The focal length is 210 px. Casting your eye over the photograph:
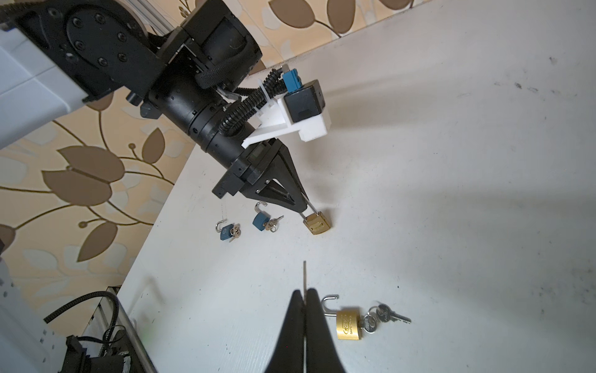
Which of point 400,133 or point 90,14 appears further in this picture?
point 400,133

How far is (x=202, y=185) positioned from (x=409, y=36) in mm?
554

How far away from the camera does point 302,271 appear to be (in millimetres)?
287

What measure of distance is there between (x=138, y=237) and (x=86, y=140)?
0.962 ft

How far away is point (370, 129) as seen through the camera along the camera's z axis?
0.327 meters

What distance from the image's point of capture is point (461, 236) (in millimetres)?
208

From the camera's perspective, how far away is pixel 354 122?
0.353m

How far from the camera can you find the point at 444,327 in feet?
0.616

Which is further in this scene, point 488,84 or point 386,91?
point 386,91

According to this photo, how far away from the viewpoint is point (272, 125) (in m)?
0.214

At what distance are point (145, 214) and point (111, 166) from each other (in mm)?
163

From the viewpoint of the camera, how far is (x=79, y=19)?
151 mm

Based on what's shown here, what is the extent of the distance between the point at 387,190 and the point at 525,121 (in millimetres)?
152

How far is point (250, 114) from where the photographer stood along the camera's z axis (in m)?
0.205

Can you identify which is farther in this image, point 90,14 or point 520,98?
point 520,98

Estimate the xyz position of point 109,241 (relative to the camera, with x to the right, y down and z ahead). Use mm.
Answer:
(-573, 164, 608)

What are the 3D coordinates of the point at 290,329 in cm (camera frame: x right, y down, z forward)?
(-0.5, 4.6, 7.0)

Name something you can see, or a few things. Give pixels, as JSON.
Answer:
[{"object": "key", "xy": [304, 274]}]
